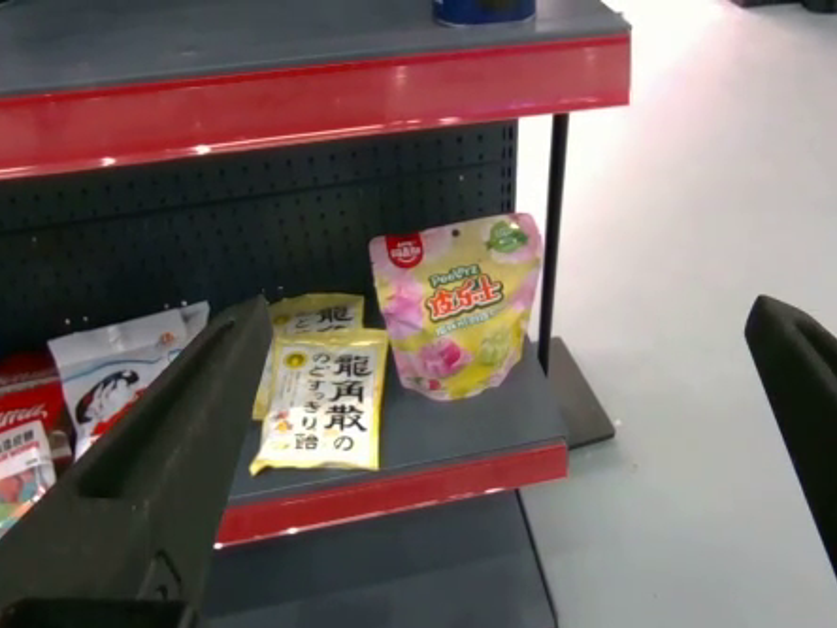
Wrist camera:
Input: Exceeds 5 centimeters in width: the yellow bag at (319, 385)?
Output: yes
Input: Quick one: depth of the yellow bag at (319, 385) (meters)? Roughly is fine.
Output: Maybe 0.69 meters.
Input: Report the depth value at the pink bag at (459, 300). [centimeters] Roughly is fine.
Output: 63 centimeters from the camera.
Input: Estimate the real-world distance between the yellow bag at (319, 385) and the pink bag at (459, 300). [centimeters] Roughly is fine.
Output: Around 19 centimeters, point to point.
